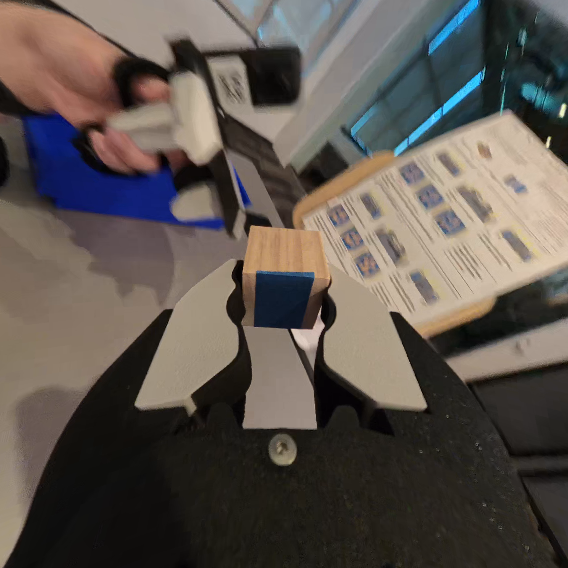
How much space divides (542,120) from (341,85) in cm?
360.3

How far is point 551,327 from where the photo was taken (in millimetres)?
2760

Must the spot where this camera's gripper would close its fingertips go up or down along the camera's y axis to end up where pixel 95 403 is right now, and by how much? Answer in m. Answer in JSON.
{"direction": "down", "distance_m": 0.040}

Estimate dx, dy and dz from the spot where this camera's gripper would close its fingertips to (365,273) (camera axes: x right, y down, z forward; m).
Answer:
(0.147, -0.009, 0.286)

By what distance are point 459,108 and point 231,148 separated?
15.611 ft

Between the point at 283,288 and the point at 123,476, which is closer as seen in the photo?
the point at 123,476

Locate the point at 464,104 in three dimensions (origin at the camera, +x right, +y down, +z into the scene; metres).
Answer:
(3.409, -3.381, 4.491)

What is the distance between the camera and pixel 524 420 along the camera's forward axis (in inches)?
28.96

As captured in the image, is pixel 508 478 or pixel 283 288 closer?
pixel 508 478

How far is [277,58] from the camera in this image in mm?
198

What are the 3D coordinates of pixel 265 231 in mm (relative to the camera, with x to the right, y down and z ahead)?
(-9, -27, 123)

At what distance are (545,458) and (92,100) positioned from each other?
1230 mm

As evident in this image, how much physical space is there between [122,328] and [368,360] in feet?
1.076

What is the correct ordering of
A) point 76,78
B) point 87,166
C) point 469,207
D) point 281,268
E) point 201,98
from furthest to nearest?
point 469,207
point 87,166
point 76,78
point 201,98
point 281,268

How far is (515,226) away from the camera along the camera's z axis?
373 mm

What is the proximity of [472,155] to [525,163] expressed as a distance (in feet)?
0.274

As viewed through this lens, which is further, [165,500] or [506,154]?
[506,154]

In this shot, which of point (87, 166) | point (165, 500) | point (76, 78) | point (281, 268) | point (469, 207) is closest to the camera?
point (165, 500)

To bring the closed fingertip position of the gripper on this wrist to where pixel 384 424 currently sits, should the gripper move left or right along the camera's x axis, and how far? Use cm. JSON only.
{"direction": "right", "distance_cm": 2.5}

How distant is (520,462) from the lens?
28.80 inches

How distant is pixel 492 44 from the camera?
3.347m

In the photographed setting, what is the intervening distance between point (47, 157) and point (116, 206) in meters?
0.095

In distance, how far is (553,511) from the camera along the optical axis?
52.0 centimetres

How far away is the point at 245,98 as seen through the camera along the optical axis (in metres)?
0.224

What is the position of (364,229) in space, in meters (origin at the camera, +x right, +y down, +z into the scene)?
(0.150, -0.101, 0.443)

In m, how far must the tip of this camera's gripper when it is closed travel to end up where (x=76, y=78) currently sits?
0.193

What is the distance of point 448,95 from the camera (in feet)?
13.615
